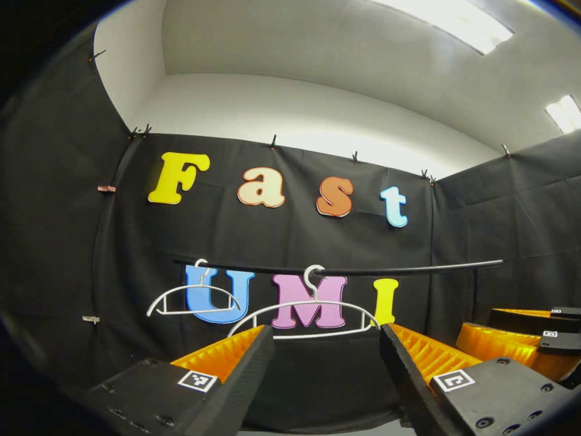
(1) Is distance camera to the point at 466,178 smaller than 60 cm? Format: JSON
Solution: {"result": false}
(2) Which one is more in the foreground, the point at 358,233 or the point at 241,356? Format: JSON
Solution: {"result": "point at 241,356"}
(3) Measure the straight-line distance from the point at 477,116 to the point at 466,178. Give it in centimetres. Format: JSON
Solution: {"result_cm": 162.4}
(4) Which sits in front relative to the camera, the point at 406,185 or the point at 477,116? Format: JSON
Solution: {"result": "point at 406,185"}
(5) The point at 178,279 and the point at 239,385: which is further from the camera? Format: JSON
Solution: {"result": "point at 178,279"}
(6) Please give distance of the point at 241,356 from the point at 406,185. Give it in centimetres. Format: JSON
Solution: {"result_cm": 115.0}
